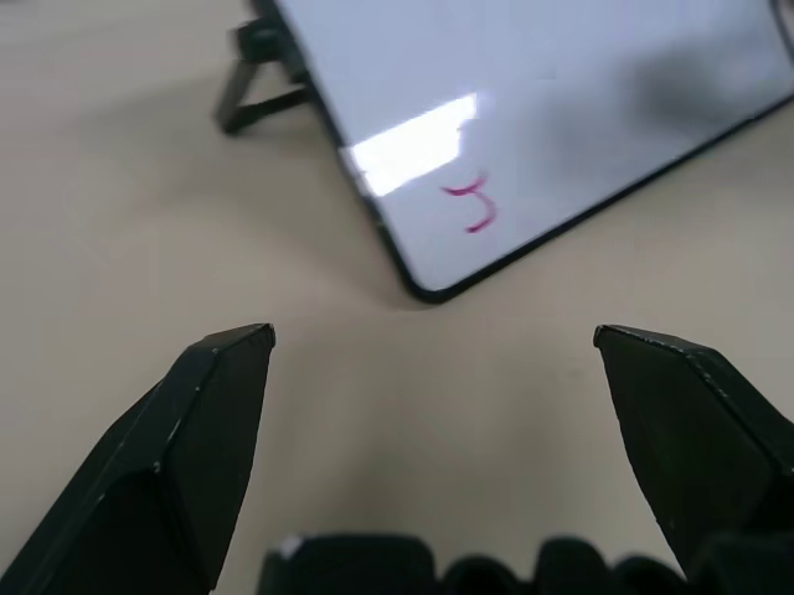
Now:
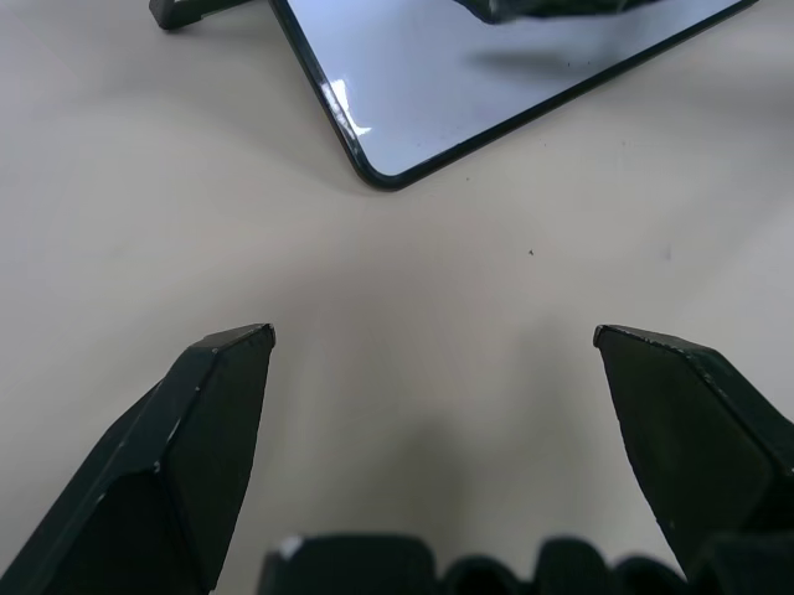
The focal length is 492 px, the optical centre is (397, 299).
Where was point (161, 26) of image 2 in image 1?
[224, 130]
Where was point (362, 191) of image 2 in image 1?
[407, 300]
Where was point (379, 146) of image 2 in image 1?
[424, 258]
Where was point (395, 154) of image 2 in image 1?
[439, 265]
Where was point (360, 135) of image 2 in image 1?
[406, 248]
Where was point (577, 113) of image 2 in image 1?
[619, 221]
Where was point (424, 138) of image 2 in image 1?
[468, 248]
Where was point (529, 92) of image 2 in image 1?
[571, 202]
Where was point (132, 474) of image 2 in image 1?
on the gripper
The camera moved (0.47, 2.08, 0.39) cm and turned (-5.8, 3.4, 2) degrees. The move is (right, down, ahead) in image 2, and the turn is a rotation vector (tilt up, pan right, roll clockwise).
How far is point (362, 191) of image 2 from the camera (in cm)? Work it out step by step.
Same point in image 1: (407, 300)
Lens distortion: small
Corrected for the turn = (407, 300) rotated by (5.8, -3.4, -2) degrees = (377, 250)
Parallax in y = 250 − 191 = 59 px
Pixels from centre = 250 − 299 = -49 px
Depth = (focal length × move down − pixels from centre × move ahead) ÷ parallax = (492 × 2.08 − (-49) × 0.39) ÷ 59 = (1023.36 − (-19.11)) ÷ 59 = 1042.47 ÷ 59 = 17.7 cm
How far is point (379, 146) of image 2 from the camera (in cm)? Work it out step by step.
Same point in image 1: (424, 258)
Lens distortion: small
Corrected for the turn = (424, 258) rotated by (5.8, -3.4, -2) degrees = (393, 207)
Parallax in y = 207 − 146 = 61 px
Pixels from centre = 207 − 299 = -92 px
Depth = (focal length × move down − pixels from centre × move ahead) ÷ parallax = (492 × 2.08 − (-92) × 0.39) ÷ 61 = (1023.36 − (-35.88)) ÷ 61 = 1059.24 ÷ 61 = 17.4 cm
